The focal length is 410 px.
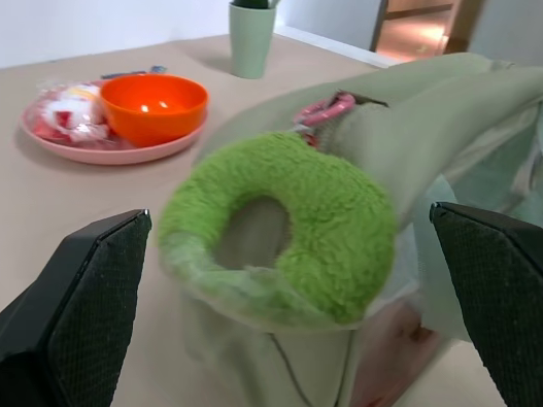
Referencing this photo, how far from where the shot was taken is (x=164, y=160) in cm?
41.6

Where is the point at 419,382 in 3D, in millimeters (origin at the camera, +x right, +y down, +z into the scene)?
(86, 104, 236)

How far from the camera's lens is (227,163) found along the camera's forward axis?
124mm

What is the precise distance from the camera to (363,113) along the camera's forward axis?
0.479 feet

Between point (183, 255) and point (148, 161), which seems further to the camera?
point (148, 161)

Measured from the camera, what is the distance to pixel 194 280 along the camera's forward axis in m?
0.106

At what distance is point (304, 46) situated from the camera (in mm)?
860

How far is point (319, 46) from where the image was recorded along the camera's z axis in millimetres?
865

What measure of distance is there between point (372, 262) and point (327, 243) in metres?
0.012

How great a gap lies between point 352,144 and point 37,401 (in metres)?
0.112

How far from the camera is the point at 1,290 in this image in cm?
26.0

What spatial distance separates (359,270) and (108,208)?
0.292 meters

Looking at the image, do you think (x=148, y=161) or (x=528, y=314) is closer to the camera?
(x=528, y=314)

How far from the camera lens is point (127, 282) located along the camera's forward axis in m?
0.085

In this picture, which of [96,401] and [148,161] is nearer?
[96,401]

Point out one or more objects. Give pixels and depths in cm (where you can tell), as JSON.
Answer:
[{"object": "pink clip", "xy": [324, 110], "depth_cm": 15.1}, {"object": "keychain", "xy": [283, 228]}]

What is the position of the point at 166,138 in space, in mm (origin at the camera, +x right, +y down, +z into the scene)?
(-106, -66, 407)
